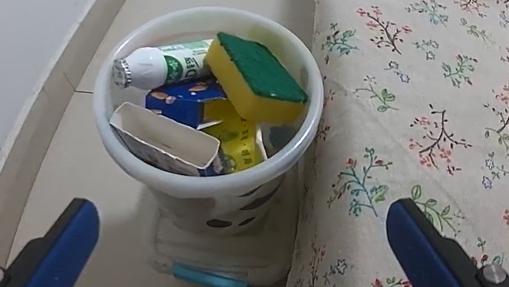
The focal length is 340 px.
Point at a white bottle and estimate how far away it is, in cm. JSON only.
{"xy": [148, 68], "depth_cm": 27.4}
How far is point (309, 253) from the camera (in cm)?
25.6
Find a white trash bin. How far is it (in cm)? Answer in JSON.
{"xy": [198, 215], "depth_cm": 29.9}
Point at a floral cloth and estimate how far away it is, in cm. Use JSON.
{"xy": [474, 46], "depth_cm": 27.9}
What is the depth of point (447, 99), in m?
0.24
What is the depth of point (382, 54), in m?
0.27
